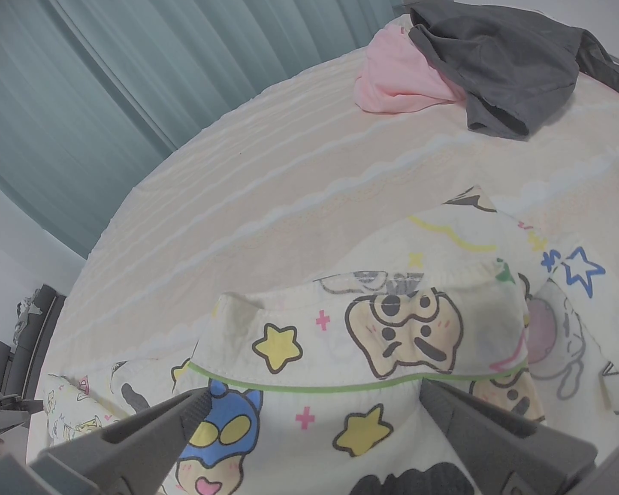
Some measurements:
<question>which is deeper point (369, 267) or point (358, 84)
Use a full sentence.</question>
<answer>Between point (358, 84) and point (369, 267), the one that lies farther from the camera is point (358, 84).</answer>
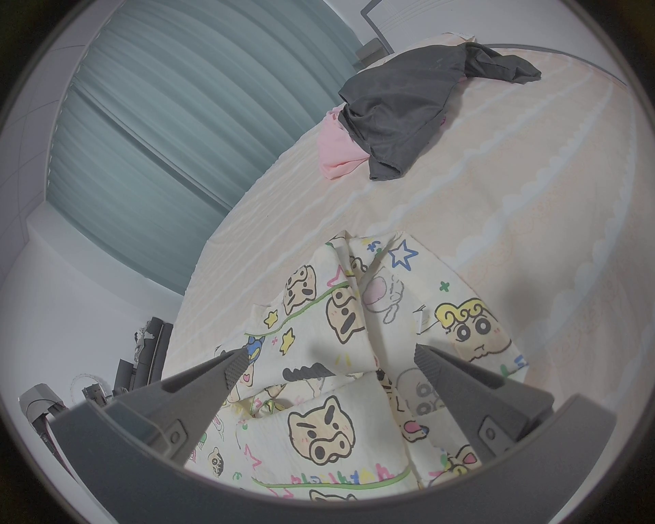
<question>which is deeper point (270, 334) or point (454, 340)
Use a full sentence.</question>
<answer>Between point (454, 340) and point (270, 334), the one that lies farther from the camera is point (270, 334).</answer>
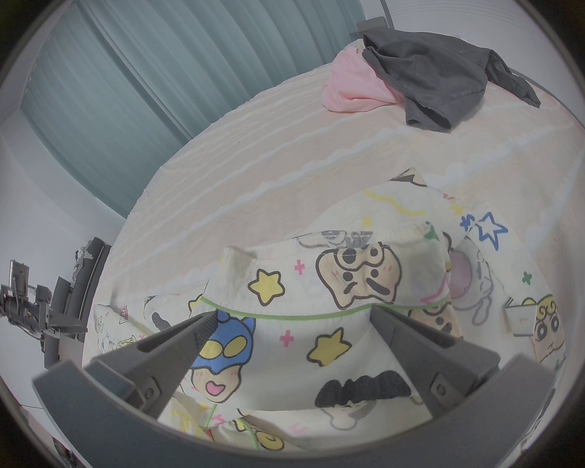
<question>which is deeper point (269, 116) or point (345, 267)
Use a full sentence.</question>
<answer>Between point (345, 267) and point (269, 116), the one that lies farther from the camera is point (269, 116).</answer>
